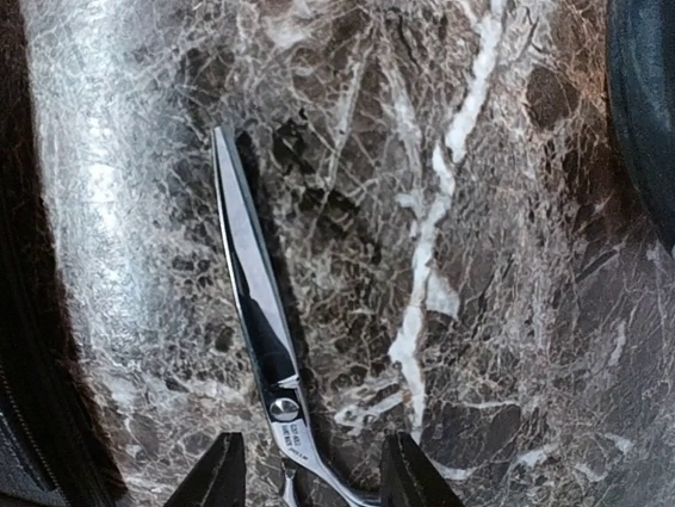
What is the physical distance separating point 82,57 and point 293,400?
0.109 m

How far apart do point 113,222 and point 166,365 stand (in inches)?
1.66

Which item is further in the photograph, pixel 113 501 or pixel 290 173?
pixel 113 501

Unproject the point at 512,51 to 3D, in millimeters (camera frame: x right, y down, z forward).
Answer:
(45, -50, 88)

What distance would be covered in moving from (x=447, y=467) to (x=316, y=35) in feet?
0.430

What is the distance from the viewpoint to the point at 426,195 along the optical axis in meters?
0.096

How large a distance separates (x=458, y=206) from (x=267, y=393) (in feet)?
0.228

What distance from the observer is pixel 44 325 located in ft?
0.330

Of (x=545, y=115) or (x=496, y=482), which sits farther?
(x=496, y=482)

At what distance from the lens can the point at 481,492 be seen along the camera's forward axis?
4.82 inches

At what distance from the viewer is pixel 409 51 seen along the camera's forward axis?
88 millimetres

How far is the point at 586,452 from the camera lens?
12.2 centimetres

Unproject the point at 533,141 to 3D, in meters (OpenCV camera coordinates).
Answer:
(0.050, -0.028, 0.094)

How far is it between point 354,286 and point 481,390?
0.166 feet

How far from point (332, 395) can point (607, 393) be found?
0.314 ft

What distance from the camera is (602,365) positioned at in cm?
11.2

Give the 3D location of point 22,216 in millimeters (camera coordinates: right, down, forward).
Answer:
(-90, -10, 92)

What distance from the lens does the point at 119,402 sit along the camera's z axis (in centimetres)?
10.7

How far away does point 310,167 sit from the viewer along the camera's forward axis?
3.68 inches

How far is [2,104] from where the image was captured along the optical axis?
3.29 inches
